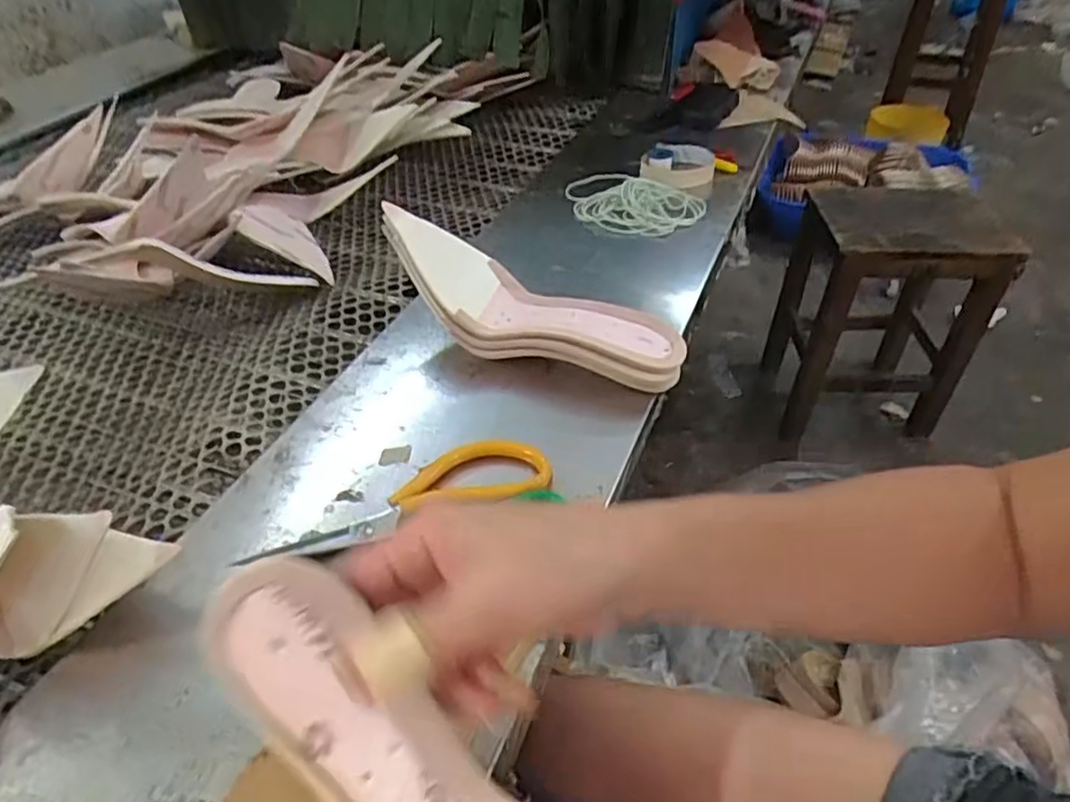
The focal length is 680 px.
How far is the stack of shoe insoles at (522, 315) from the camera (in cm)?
52.5
